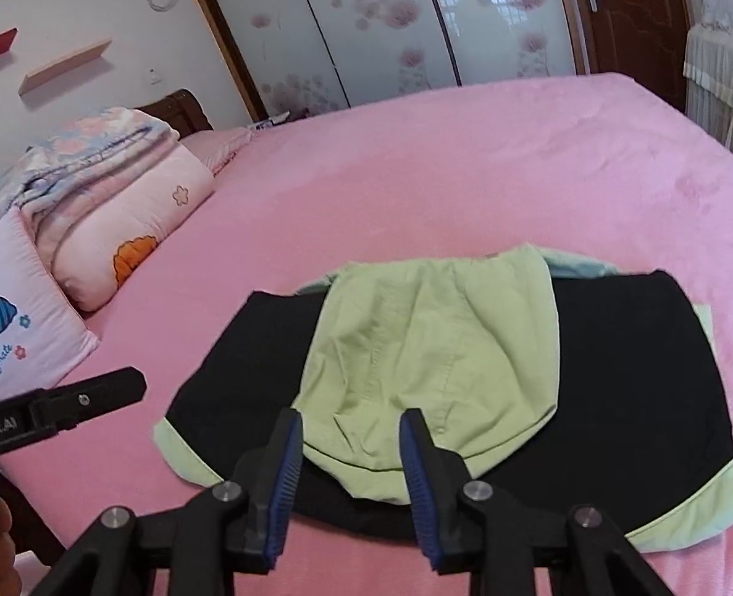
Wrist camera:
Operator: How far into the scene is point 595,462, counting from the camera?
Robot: That's 0.241 metres.
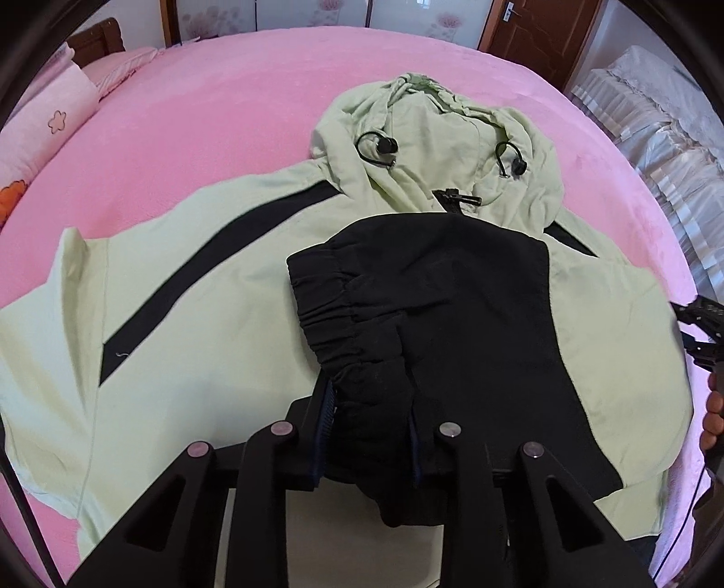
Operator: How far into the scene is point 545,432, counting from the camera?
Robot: That's 0.120 metres.
